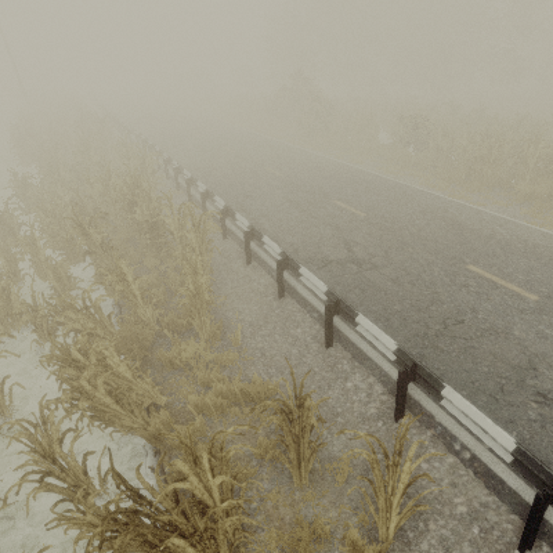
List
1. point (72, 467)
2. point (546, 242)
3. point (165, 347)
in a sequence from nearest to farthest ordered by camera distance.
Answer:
point (72, 467), point (165, 347), point (546, 242)

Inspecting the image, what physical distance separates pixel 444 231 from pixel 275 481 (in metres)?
8.62

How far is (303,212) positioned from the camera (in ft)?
45.2

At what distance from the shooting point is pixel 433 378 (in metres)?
5.58

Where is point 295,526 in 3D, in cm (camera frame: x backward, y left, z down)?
(-483, -21, 277)

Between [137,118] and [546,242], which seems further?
[137,118]

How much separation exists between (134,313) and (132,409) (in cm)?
246

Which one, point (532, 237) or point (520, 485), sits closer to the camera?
point (520, 485)

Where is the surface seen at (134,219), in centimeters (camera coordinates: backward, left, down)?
(-1233, 385, -156)

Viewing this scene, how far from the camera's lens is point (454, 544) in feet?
14.8

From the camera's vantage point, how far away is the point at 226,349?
26.1 feet

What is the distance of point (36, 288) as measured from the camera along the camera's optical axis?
1202 centimetres

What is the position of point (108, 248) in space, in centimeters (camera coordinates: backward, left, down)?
(-1060, 393, -66)

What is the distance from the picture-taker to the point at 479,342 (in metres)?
7.25

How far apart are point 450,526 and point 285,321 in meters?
4.69

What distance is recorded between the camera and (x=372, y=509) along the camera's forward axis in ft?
14.5

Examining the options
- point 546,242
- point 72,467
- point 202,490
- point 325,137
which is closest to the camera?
point 202,490

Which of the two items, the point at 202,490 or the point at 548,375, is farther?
the point at 548,375

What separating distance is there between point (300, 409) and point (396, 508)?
1.35 metres
